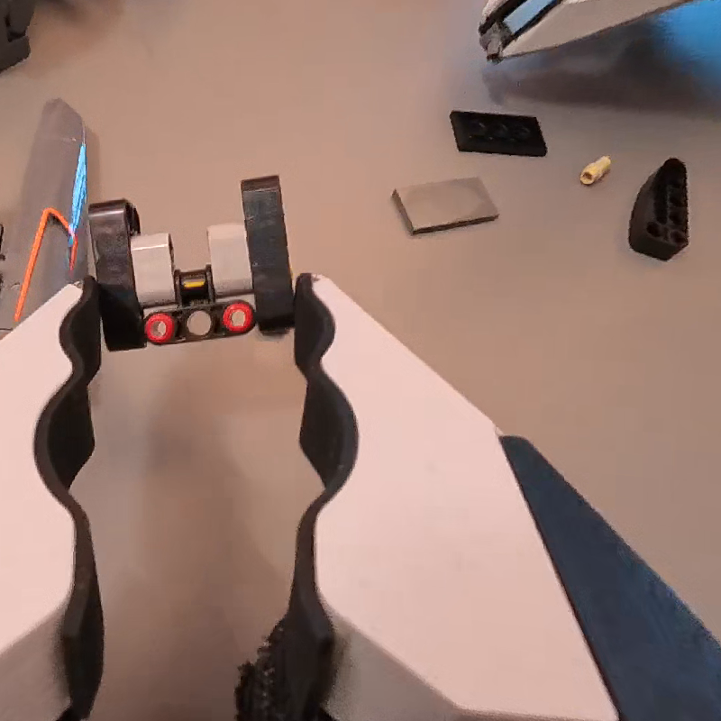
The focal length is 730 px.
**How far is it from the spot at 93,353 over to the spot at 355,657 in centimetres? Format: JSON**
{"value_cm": 7.4}

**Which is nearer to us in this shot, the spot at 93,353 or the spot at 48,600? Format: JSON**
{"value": "spot at 48,600"}

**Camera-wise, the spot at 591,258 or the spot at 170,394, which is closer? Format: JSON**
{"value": "spot at 170,394"}

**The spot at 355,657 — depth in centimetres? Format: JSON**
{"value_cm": 6.9}

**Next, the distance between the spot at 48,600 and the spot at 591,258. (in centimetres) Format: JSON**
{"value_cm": 22.6}

